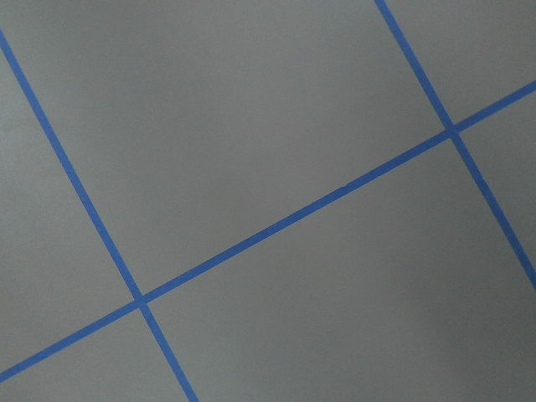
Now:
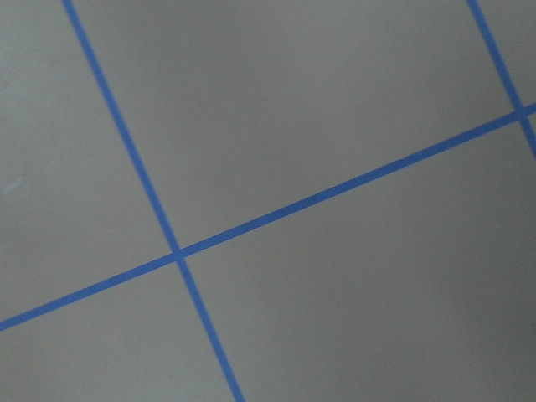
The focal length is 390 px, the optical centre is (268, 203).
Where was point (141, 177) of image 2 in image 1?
[98, 229]
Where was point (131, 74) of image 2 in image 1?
[79, 132]
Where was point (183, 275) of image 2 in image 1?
[148, 321]
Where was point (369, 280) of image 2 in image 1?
[327, 306]
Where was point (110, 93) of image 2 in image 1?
[60, 153]
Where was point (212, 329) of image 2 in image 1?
[181, 370]
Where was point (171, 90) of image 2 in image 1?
[118, 143]
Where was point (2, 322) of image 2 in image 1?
out of view
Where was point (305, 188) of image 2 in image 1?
[256, 224]
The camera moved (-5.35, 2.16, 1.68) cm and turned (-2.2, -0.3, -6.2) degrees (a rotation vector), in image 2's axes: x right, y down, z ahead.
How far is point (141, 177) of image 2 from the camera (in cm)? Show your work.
In image 1: (98, 229)
Lens distortion: small
With the camera's turn undone = (98, 229) rotated by (2.2, 0.3, 6.2) degrees = (100, 196)
Shift in x = 100 - 141 = -41 px
Pixels from centre = 100 - 268 = -168 px
Depth = (focal length * move right - pixels from centre * move ahead) / shift = (390 * (-5.35) - (-168) * 1.68) / (-41) = (-2086.5 - (-282.24)) / (-41) = -1804.26 / (-41) = 44.0 cm
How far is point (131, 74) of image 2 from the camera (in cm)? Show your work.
In image 1: (79, 132)
Lens distortion: small
With the camera's turn undone = (79, 132) rotated by (2.2, 0.3, 6.2) degrees = (89, 97)
Shift in x = 89 - 131 = -42 px
Pixels from centre = 89 - 268 = -179 px
Depth = (focal length * move right - pixels from centre * move ahead) / shift = (390 * (-5.35) - (-179) * 1.68) / (-42) = (-2086.5 - (-300.72)) / (-42) = -1785.78 / (-42) = 42.5 cm
